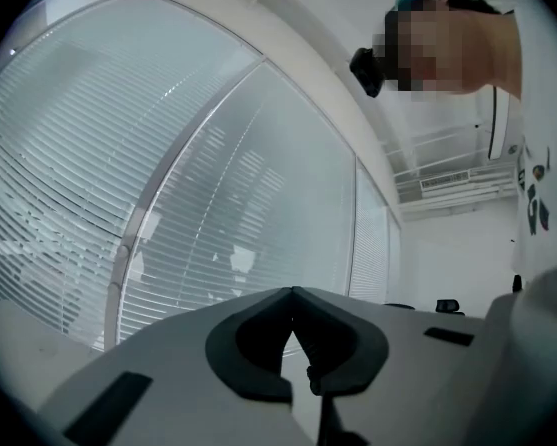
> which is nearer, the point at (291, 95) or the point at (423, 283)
the point at (291, 95)
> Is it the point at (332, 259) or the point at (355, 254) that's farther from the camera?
the point at (355, 254)
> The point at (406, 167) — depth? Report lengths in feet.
7.7 ft
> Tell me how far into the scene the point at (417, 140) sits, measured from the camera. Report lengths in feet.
5.8 ft
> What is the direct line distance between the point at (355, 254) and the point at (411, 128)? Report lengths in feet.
8.0 ft
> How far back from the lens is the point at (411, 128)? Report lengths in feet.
5.4 ft
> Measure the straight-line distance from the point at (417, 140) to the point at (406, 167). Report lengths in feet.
2.3 ft
